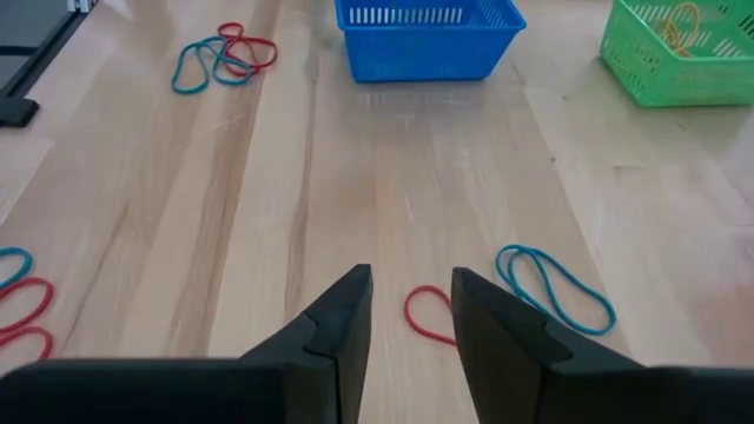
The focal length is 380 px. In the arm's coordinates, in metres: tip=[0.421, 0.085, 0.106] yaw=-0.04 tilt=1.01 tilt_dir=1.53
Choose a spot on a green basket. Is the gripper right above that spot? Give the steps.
Green basket: at (666, 78)
Where the gripper would land: (397, 379)
Offset right in the picture ≈ 0.229 m
Offset up in the picture ≈ 0.229 m
Picture right, in the arm's axes = (cos(yaw), sin(yaw)) = (cos(-0.04), sin(-0.04)) = (0.999, -0.040)
Picture up, in the arm's axes = (-sin(yaw), cos(yaw)) = (0.040, 0.999)
Move = offset right × picture right + offset up × picture up = 0.229 × (0.999, -0.040) + 0.229 × (0.040, 0.999) = (0.238, 0.220) m
New position = tip + move = (0.421, 0.085) + (0.238, 0.220) = (0.659, 0.305) m
Distance to move = √(0.238² + 0.220²) = 0.324 m
Lined up (within 0.02 m)? 0.324 ≥ 0.02, so no
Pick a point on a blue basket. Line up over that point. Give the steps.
Blue basket: at (417, 40)
Where the gripper would land: (397, 379)
Offset right in the picture ≈ 0.020 m
Offset up in the picture ≈ 0.242 m
Picture right, in the arm's axes = (cos(yaw), sin(yaw)) = (cos(-0.04), sin(-0.04)) = (0.999, -0.040)
Picture up, in the arm's axes = (-sin(yaw), cos(yaw)) = (0.040, 0.999)
Move = offset right × picture right + offset up × picture up = 0.020 × (0.999, -0.040) + 0.242 × (0.040, 0.999) = (0.030, 0.241) m
New position = tip + move = (0.421, 0.085) + (0.030, 0.241) = (0.451, 0.326) m
Distance to move = √(0.030² + 0.241²) = 0.243 m
Lined up before the move (within 0.02 m)? 0.243 ≥ 0.02, so no
